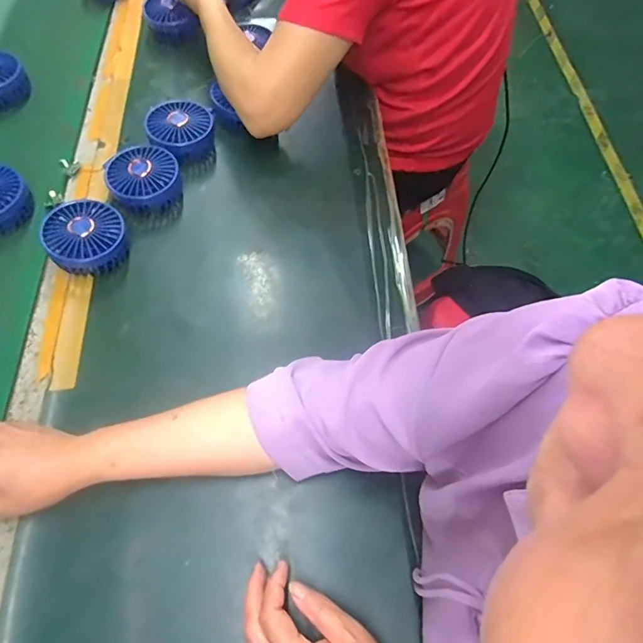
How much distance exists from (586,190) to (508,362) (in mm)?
1519

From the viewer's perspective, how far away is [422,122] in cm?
73.1

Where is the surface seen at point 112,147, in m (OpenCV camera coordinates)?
(-0.286, -0.238, 0.632)

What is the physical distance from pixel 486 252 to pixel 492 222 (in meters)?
0.09

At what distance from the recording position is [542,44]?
181.6 centimetres

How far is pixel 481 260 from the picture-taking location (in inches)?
56.99

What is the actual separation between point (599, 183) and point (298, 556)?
1587 millimetres

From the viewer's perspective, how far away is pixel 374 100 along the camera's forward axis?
0.70 metres

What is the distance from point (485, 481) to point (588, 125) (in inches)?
71.04

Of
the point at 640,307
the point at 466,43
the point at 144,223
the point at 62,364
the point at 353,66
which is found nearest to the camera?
the point at 640,307

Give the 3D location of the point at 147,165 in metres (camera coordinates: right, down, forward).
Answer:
(-0.214, -0.192, 0.570)

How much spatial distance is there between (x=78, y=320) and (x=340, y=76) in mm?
516

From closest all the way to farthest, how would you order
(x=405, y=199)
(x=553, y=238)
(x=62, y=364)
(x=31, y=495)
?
(x=31, y=495) → (x=62, y=364) → (x=405, y=199) → (x=553, y=238)

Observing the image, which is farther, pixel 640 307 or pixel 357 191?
pixel 357 191

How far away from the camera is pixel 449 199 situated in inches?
39.19

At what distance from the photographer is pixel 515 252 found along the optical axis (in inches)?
56.78

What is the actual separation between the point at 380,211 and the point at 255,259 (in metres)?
0.18

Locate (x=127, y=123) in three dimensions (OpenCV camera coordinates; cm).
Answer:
(-27.5, -28.1, 65.6)

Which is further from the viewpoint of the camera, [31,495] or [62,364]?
[62,364]

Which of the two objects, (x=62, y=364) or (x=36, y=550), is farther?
(x=62, y=364)

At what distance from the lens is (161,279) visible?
0.55 m

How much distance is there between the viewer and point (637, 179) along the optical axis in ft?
5.10

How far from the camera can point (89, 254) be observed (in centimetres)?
50.7
